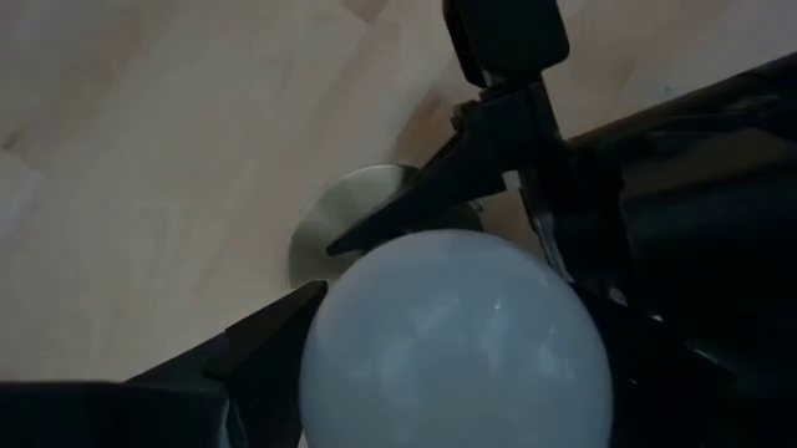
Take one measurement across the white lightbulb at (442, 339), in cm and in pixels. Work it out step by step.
Real size ≈ 5.3 cm
Edge pixels: (308, 339), (599, 339)
Size in the image = 599 − 308 = 291 px
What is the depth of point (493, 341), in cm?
6.5
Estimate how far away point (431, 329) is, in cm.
6.7
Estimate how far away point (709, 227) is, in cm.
7.9
